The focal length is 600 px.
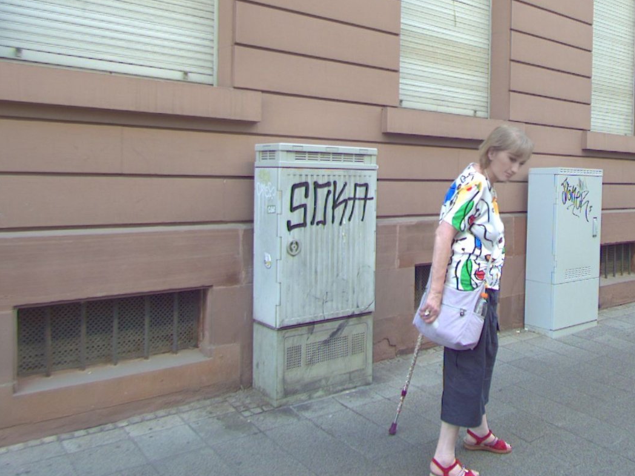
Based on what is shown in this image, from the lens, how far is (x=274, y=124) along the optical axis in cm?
396

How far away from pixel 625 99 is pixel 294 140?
5050mm

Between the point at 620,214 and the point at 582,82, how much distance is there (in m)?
1.52

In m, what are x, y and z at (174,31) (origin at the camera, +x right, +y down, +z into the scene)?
(-0.87, -1.23, 3.76)

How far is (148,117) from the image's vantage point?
139 inches

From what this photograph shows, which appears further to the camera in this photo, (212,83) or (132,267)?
(212,83)

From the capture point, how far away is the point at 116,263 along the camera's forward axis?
3448 mm

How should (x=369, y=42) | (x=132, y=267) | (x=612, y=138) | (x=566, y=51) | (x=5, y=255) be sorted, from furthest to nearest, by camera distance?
(x=612, y=138) > (x=566, y=51) > (x=369, y=42) > (x=132, y=267) > (x=5, y=255)

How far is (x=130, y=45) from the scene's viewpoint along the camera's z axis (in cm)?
370

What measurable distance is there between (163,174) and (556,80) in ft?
13.0

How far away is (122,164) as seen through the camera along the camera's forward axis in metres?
3.48

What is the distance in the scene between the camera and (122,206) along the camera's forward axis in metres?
3.50

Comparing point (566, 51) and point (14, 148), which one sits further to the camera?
point (566, 51)

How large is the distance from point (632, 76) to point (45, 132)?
6449mm

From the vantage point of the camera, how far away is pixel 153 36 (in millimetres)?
3721

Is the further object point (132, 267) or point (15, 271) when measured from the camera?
point (132, 267)

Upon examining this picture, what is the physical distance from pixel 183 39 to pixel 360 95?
4.16ft

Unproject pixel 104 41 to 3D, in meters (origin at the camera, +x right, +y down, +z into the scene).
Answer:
(-1.23, -1.11, 3.61)

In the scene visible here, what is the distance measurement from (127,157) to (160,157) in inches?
7.1

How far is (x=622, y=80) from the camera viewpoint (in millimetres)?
6690

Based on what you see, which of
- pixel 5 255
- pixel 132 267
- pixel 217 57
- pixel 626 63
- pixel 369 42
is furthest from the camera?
pixel 626 63

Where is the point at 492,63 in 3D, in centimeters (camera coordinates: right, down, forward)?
(163, -157, 538)

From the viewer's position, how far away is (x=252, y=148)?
390 cm
